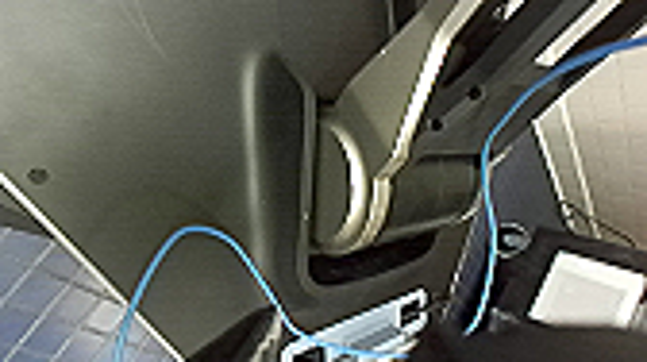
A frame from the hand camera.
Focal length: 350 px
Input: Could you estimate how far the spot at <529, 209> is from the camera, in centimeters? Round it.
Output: 140cm
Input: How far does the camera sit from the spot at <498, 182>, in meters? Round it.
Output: 1.21m
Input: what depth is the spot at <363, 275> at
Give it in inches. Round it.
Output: 14in
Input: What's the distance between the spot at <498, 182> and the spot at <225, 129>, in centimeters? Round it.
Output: 117cm
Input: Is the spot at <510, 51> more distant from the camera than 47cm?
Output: nope
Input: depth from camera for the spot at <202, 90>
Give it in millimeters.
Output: 270mm
